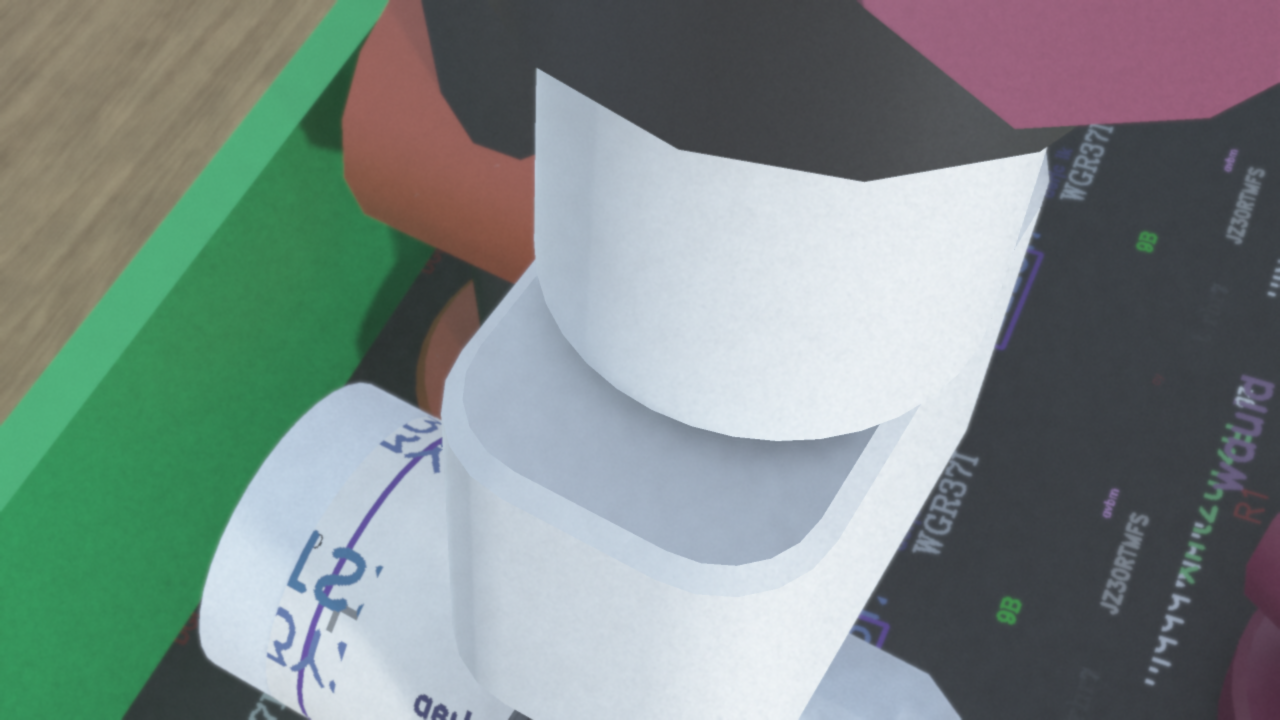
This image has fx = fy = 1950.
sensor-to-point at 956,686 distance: 71.5 cm
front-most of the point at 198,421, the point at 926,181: the point at 926,181
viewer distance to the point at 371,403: 36.5 cm
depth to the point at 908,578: 74.5 cm
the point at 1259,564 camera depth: 62.4 cm
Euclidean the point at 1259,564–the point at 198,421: 37.1 cm
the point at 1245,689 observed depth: 67.1 cm
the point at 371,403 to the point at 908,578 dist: 41.6 cm
